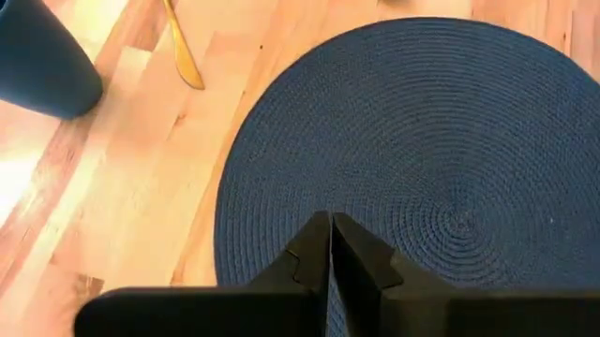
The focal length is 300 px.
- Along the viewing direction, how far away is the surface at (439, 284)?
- 6.0 centimetres
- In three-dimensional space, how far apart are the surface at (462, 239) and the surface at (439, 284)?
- 20.5 centimetres
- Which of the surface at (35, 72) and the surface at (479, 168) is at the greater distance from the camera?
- The surface at (479, 168)
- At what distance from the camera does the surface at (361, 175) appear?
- 24.9 centimetres
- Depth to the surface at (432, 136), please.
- 26.0 centimetres
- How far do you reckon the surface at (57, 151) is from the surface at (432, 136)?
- 31.7 centimetres
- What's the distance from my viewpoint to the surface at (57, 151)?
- 25.0 centimetres
